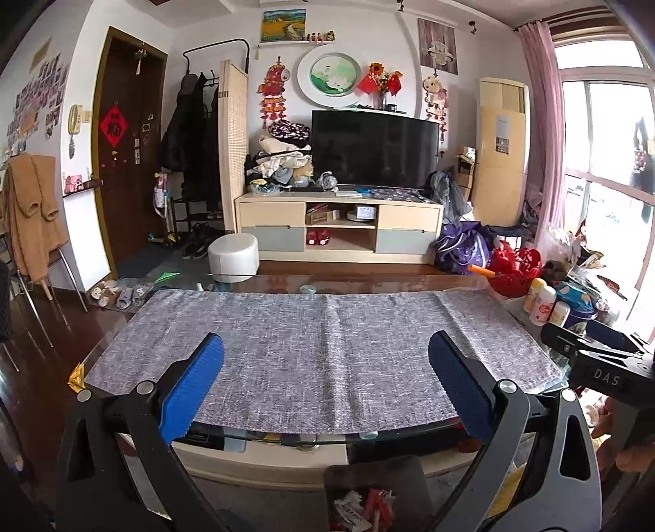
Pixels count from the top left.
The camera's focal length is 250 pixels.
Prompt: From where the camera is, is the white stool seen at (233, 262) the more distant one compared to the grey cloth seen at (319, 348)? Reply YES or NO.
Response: YES.

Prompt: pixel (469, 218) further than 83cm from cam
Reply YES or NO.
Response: YES.

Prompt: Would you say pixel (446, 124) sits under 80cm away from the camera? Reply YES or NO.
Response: NO.

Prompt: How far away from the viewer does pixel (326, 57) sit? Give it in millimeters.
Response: 1664

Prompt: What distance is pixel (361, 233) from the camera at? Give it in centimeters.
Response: 205.1

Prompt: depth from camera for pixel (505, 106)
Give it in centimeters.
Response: 136.9

